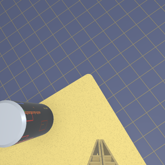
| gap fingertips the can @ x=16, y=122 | 13 centimetres |
